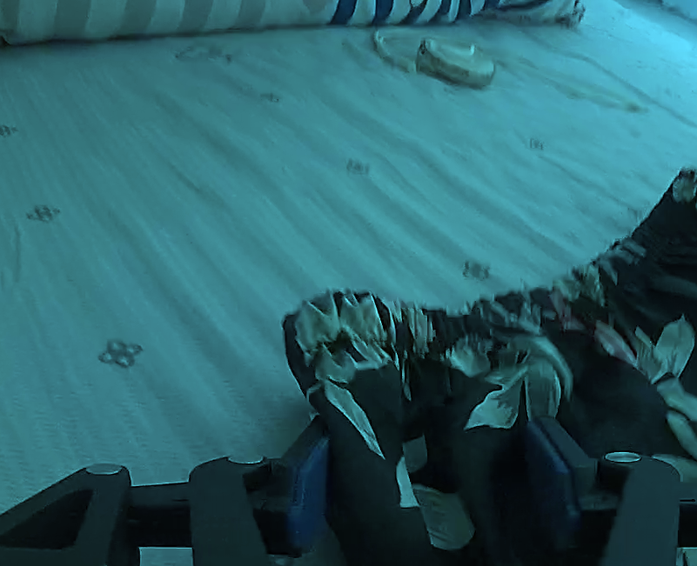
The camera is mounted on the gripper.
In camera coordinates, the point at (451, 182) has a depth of 0.330 m.
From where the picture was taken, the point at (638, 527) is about 0.074 m away.
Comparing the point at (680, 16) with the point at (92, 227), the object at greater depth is the point at (680, 16).
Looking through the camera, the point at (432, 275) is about 0.262 m away.
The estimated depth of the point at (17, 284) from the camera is 0.206 m.
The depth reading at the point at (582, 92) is 0.532 m.
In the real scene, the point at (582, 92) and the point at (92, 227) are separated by 0.449 m, point to point.
